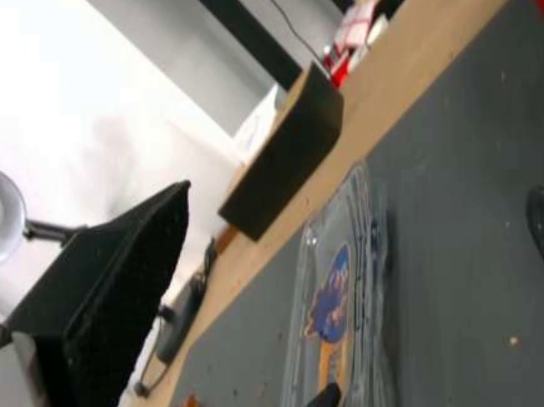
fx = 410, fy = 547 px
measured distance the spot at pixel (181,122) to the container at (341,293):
523 mm
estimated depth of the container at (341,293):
345 mm
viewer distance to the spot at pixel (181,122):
784 mm
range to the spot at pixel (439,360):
245 mm
